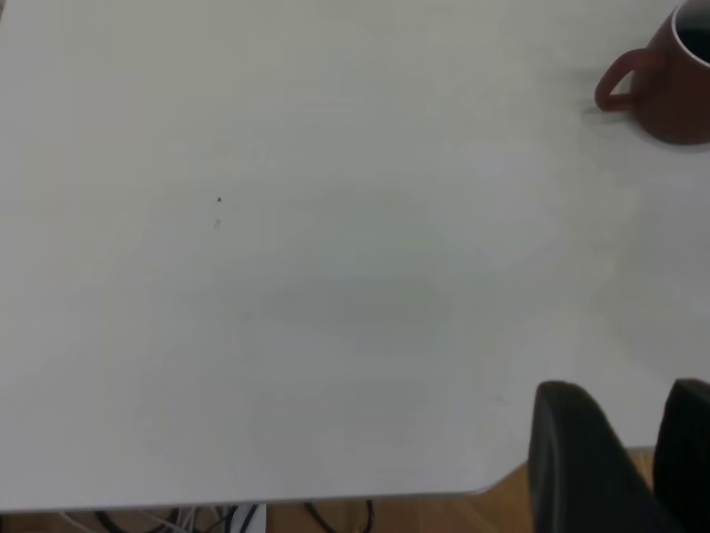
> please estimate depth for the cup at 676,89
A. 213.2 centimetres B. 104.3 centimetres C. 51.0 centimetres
C
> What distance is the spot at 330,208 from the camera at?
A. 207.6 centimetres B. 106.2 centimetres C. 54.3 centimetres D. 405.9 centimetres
C
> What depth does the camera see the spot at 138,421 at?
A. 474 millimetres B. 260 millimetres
A
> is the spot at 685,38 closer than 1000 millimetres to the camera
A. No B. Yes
B
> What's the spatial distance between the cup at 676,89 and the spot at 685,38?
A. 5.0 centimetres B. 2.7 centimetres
A
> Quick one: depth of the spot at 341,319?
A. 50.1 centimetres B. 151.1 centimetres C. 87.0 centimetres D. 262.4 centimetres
A
